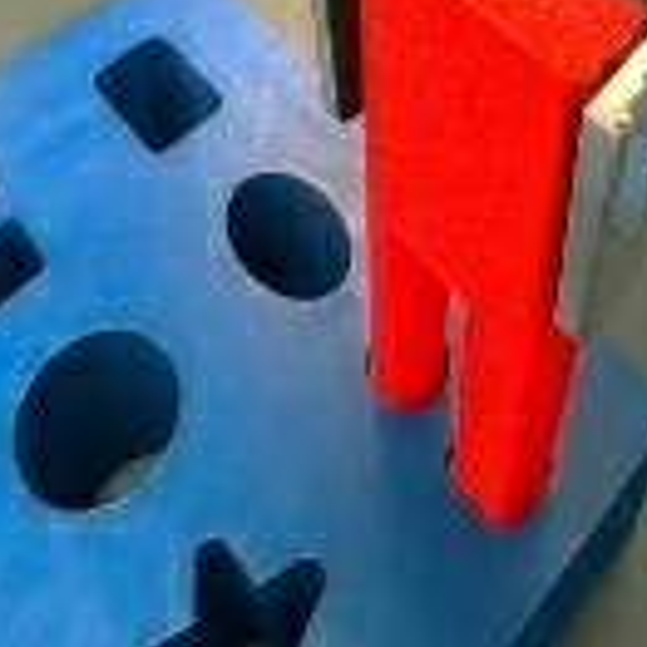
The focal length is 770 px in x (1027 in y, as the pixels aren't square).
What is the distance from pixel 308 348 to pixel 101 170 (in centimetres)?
8.9

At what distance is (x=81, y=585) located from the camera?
0.625 ft

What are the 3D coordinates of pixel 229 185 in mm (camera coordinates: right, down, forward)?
(-29, -33, 250)

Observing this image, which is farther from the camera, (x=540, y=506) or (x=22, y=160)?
(x=22, y=160)

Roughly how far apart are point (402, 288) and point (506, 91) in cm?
6.0

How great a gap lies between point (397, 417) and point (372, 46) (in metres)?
0.089

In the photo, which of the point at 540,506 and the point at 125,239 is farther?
the point at 125,239

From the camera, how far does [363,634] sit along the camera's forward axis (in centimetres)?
17.8

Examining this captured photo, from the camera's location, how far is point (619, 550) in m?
0.230

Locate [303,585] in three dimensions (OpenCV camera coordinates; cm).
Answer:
(-0.5, 4.9, 19.3)

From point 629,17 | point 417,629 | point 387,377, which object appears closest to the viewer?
point 629,17

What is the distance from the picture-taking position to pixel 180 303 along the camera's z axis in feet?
0.752

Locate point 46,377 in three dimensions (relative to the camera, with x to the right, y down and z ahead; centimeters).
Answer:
(-7.6, 1.1, 22.6)

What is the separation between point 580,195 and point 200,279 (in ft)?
0.465

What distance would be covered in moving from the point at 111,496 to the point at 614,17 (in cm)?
20.0

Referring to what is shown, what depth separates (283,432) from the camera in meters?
0.205

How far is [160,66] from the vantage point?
298mm

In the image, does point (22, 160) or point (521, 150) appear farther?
point (22, 160)

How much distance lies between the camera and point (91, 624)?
185 mm

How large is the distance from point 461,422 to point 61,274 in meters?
0.129

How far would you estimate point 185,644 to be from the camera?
0.610 feet

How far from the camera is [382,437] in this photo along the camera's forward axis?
0.661 ft

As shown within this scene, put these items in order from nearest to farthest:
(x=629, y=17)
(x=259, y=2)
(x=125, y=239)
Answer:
(x=629, y=17)
(x=125, y=239)
(x=259, y=2)
